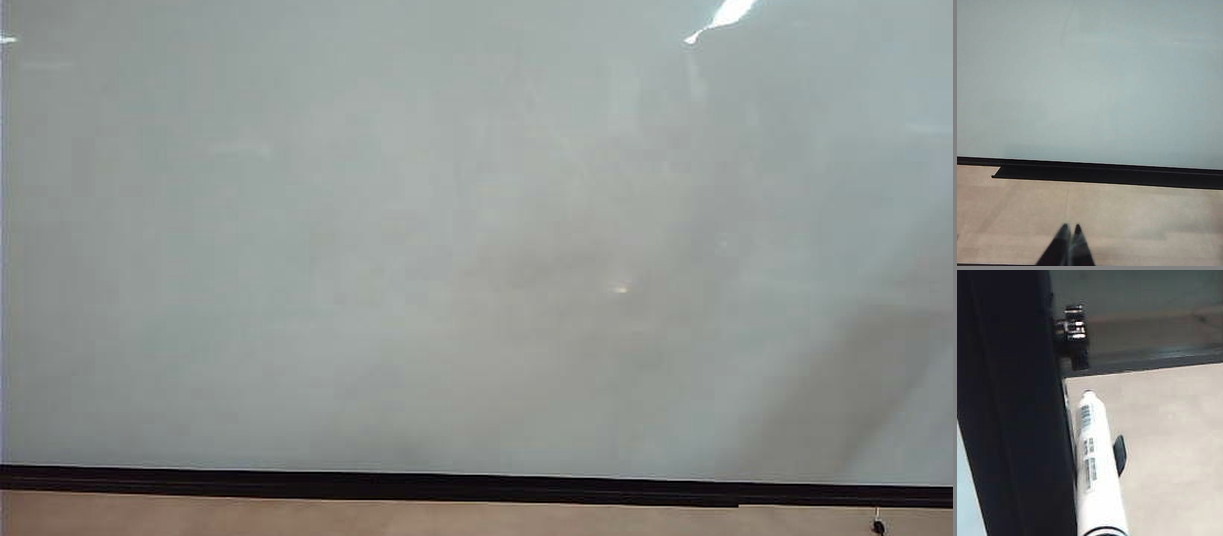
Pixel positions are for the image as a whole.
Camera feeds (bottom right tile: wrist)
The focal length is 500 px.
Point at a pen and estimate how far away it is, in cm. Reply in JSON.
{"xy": [1095, 477], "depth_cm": 17.3}
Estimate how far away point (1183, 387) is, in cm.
216.7
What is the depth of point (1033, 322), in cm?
15.0
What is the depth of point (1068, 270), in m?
2.000
